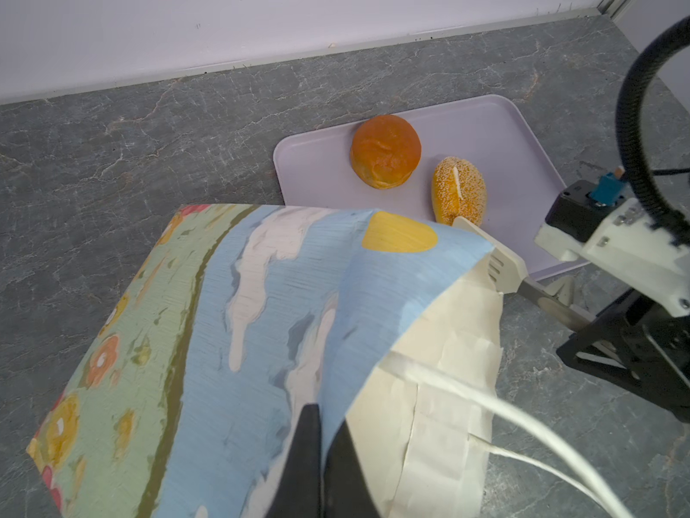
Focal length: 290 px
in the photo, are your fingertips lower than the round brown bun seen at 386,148 yes
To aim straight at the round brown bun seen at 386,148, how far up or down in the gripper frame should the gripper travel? 36 mm up
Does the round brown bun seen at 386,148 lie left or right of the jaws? right
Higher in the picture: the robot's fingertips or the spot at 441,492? the robot's fingertips
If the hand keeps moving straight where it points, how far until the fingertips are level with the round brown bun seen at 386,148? 320 mm
